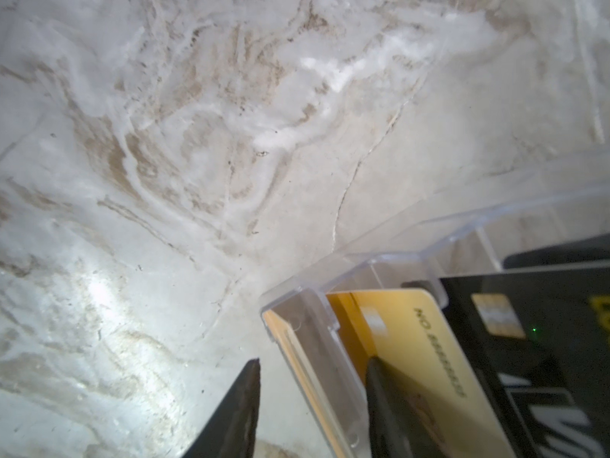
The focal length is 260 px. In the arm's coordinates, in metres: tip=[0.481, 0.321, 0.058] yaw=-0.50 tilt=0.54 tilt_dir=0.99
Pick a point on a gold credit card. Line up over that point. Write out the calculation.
Gold credit card: pixel (393, 323)
Spot straight below the gripper: (308, 338)
Error right in the image ≈ 0.023 m
Error up in the image ≈ 0.022 m
Image right, in the arm's axes = (cos(yaw), sin(yaw)) = (cos(-0.50), sin(-0.50)) = (0.878, -0.479)
Image up, in the arm's axes = (-sin(yaw), cos(yaw)) = (0.479, 0.878)
Move = error right × image right + error up × image up = 0.023 × (0.878, -0.479) + 0.022 × (0.479, 0.878) = (0.031, 0.008) m
New position = tip + move = (0.481, 0.321) + (0.031, 0.008) = (0.512, 0.329) m
Distance to move = √(0.031² + 0.008²) = 0.032 m
Lined up before moving (within 0.02 m)? 0.032 ≥ 0.02, so no
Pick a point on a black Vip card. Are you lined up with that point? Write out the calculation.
Black Vip card: pixel (568, 337)
Spot straight below the gripper: (308, 338)
Error right in the image ≈ 0.049 m
Error up in the image ≈ 0.027 m
Image right, in the arm's axes = (cos(yaw), sin(yaw)) = (cos(-0.50), sin(-0.50)) = (0.878, -0.479)
Image up, in the arm's axes = (-sin(yaw), cos(yaw)) = (0.479, 0.878)
Move = error right × image right + error up × image up = 0.049 × (0.878, -0.479) + 0.027 × (0.479, 0.878) = (0.056, 0.000) m
New position = tip + move = (0.481, 0.321) + (0.056, 0.000) = (0.537, 0.321) m
Distance to move = √(0.056² + 0.000²) = 0.056 m
Lined up (within 0.02 m)? 0.056 ≥ 0.02, so no
